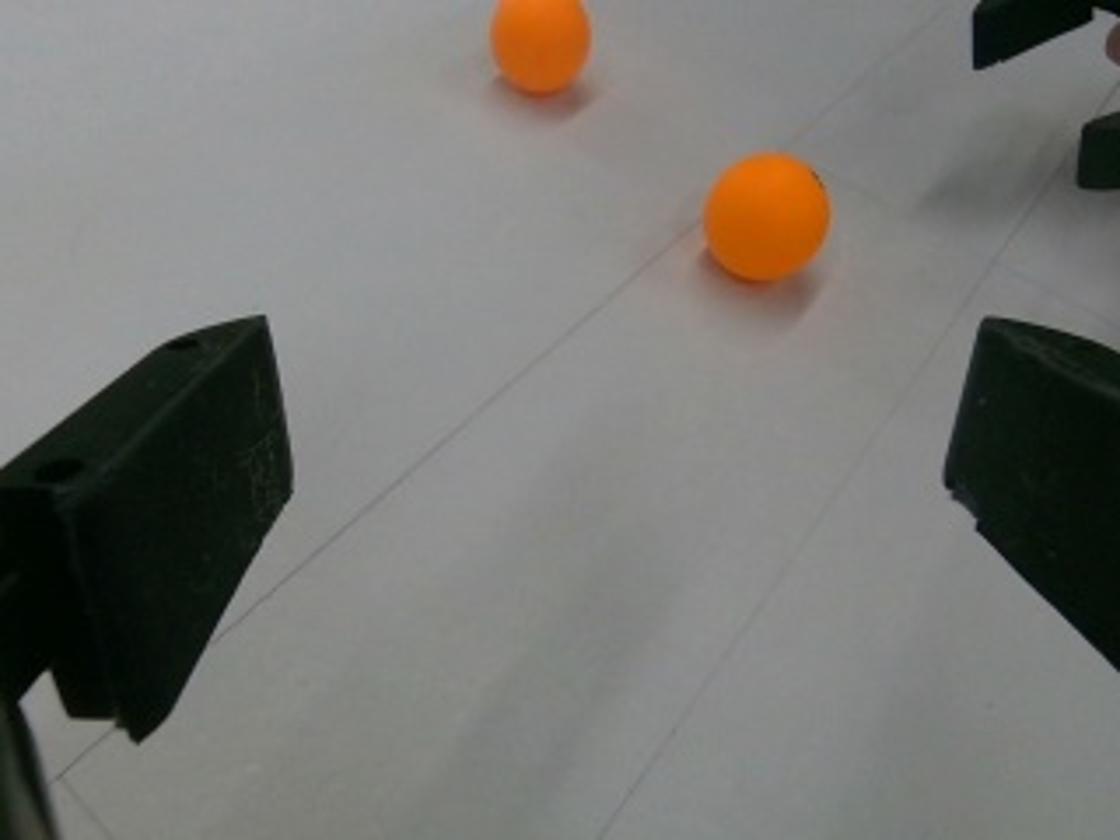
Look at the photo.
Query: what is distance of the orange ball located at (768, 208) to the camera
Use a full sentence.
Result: Relative to the camera, the orange ball located at (768, 208) sits at a depth of 231 mm.
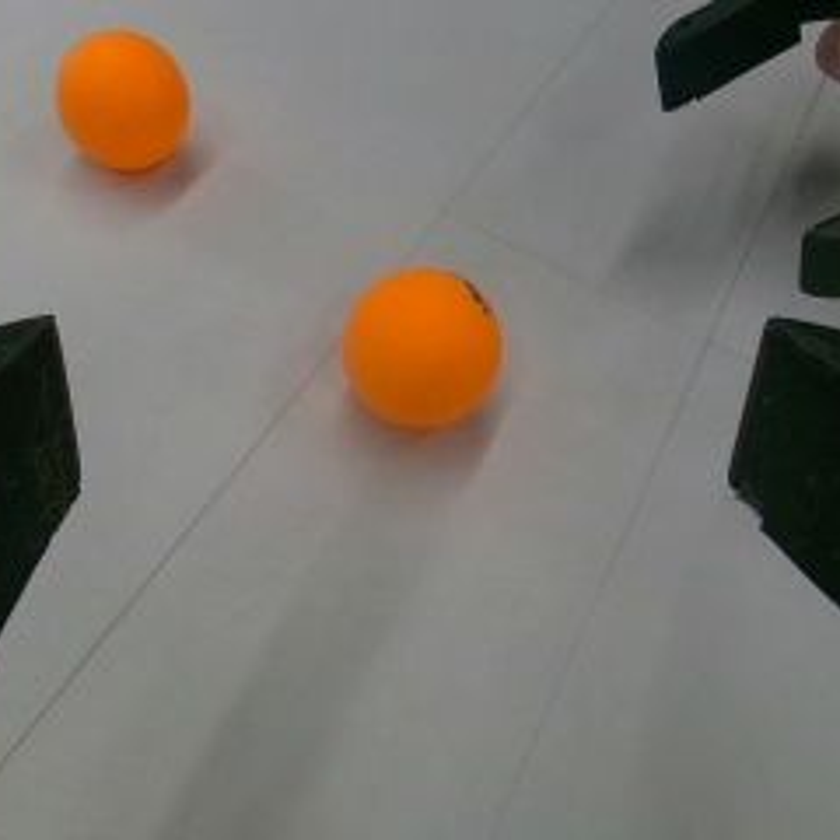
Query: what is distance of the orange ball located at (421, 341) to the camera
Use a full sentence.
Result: Relative to the camera, the orange ball located at (421, 341) sits at a depth of 176 mm.
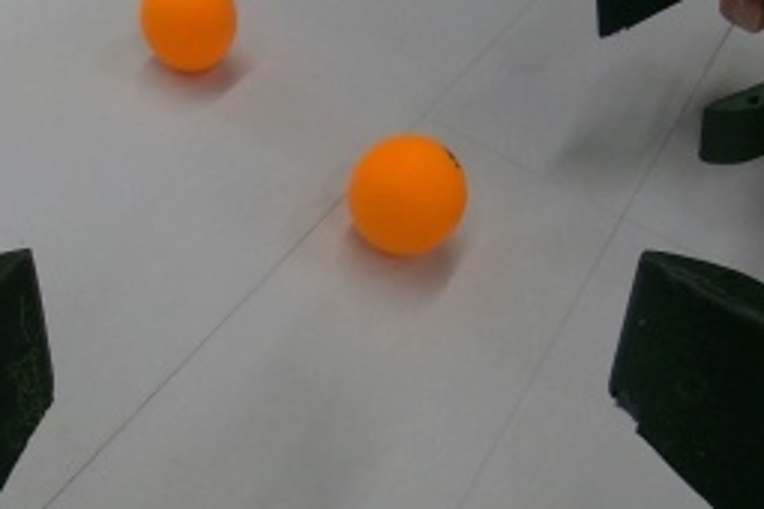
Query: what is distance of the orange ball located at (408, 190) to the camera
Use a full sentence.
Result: Relative to the camera, the orange ball located at (408, 190) sits at a depth of 206 mm.
